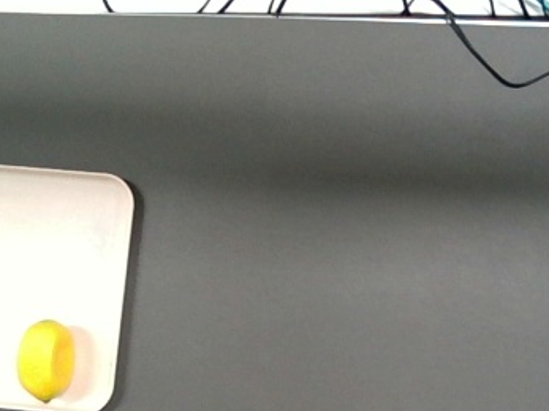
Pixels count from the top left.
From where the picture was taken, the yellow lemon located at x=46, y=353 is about 62.6 centimeters away.
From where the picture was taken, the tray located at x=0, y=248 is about 68.3 centimeters away.
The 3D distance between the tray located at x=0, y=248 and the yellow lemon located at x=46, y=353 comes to 14.7 centimeters.
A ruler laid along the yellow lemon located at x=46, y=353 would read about 8.2 centimeters.
